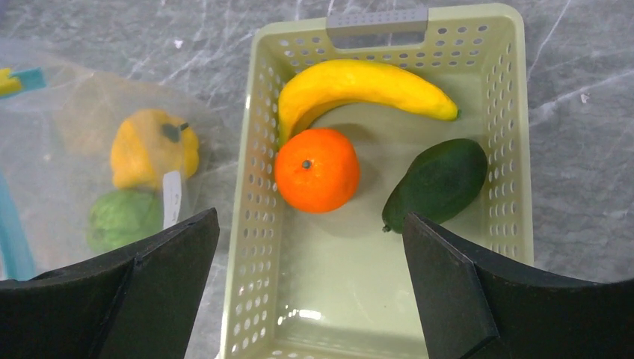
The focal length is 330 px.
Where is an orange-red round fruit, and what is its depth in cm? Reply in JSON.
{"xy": [318, 168], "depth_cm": 25.8}
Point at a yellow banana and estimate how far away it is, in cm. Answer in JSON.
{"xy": [337, 82], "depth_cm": 26.8}
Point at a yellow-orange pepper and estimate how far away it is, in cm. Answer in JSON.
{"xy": [155, 143], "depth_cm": 30.3}
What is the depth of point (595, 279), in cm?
26.3
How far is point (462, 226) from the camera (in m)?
0.29
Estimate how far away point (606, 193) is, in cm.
27.1
